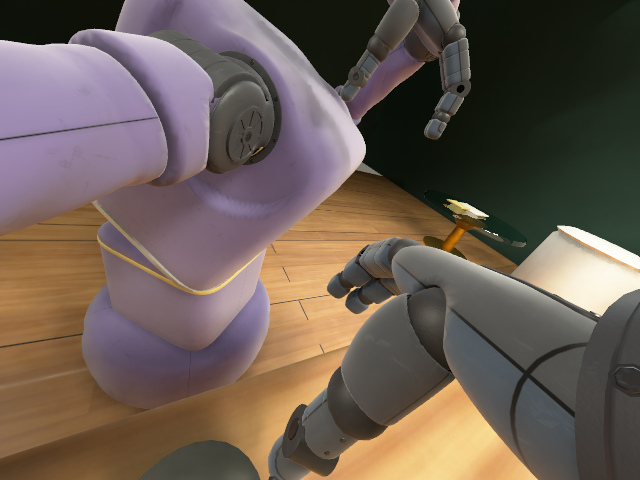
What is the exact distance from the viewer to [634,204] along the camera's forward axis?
2.200m

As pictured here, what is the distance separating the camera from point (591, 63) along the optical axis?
7.965ft

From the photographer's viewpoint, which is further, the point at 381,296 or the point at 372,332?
the point at 381,296

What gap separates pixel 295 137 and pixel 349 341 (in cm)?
104.2

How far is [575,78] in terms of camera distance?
2524 millimetres

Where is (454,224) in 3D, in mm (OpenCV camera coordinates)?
(2101, -242, 3556)

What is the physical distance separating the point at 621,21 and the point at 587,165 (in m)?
1.391

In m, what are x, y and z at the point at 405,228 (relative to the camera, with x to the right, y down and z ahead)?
(0.999, -0.134, 2.661)

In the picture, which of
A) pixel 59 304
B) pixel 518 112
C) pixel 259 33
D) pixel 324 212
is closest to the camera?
pixel 259 33

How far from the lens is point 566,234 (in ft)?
6.014

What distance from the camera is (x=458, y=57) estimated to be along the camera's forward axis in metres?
0.202

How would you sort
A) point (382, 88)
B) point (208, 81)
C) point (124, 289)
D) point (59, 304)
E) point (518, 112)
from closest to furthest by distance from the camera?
point (208, 81)
point (382, 88)
point (124, 289)
point (59, 304)
point (518, 112)

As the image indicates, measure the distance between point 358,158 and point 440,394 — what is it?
393 mm

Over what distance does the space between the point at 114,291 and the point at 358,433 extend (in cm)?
79.4

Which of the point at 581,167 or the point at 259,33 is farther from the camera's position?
the point at 581,167

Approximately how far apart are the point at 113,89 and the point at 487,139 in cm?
419.2

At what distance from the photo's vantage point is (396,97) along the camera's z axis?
4.537 metres

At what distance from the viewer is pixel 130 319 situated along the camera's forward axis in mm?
657

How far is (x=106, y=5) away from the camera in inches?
102.98

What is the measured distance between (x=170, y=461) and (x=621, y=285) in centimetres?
266.2

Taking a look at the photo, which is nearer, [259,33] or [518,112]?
[259,33]

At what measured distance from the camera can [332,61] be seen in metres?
3.972

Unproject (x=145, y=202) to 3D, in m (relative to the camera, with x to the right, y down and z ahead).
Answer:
(-0.292, -0.063, 0.381)
